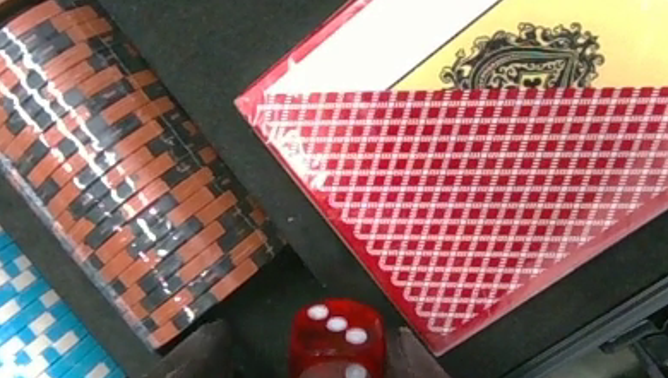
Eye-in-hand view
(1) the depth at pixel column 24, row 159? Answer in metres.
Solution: About 0.145 metres from the camera.
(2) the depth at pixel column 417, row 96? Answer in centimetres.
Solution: Roughly 13.7 centimetres from the viewpoint.
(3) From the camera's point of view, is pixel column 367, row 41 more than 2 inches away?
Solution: Yes
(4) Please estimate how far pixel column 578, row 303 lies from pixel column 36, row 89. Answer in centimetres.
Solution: Somewhere around 11.4 centimetres.
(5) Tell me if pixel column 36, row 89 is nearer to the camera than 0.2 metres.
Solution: Yes
